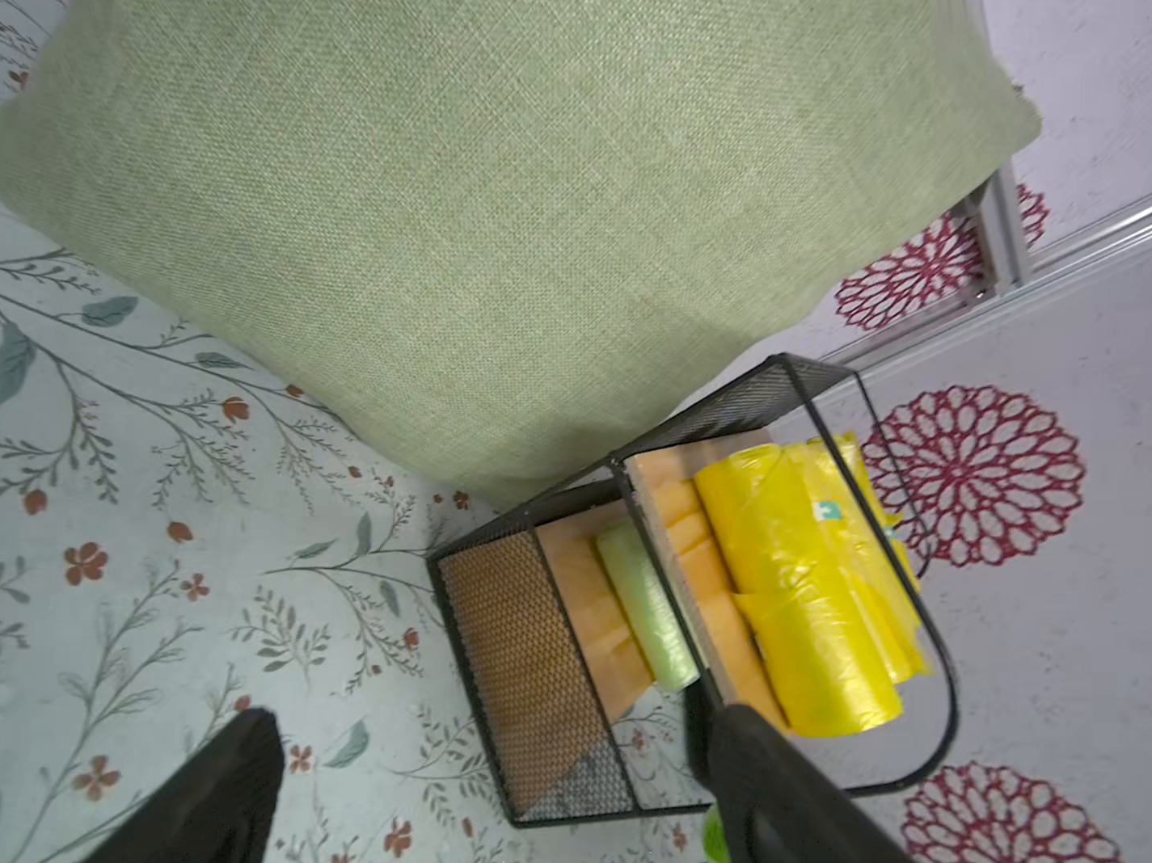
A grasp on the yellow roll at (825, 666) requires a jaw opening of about 0.050 m.
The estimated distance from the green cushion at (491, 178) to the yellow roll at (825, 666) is 0.255 m.
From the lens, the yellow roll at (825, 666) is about 0.256 m away.
